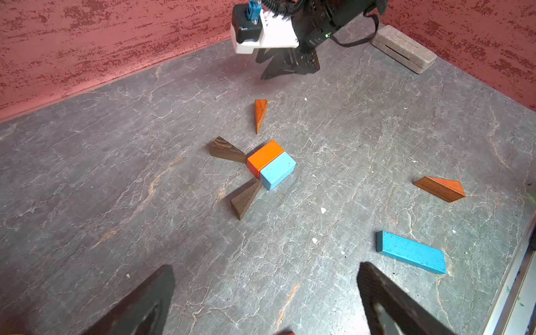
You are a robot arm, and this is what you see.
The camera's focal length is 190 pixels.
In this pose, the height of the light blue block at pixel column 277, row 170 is 29 mm.
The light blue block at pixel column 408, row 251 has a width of 33 mm.
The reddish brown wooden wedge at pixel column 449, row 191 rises 31 mm from the tabletop.
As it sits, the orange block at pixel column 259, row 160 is 30 mm tall.
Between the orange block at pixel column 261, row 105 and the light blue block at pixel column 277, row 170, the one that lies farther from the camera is the orange block.
